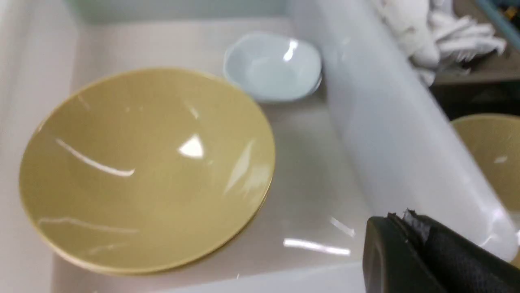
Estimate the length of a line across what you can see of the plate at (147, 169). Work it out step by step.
True size ≈ 20.3 cm
Edge pixels: (24, 206), (272, 134)
Size in pixels = sqrt((272 - 24)^2 + (206 - 134)^2) = 258 px
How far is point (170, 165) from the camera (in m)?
0.384
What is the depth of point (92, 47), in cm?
53.4
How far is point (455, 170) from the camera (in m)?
0.285
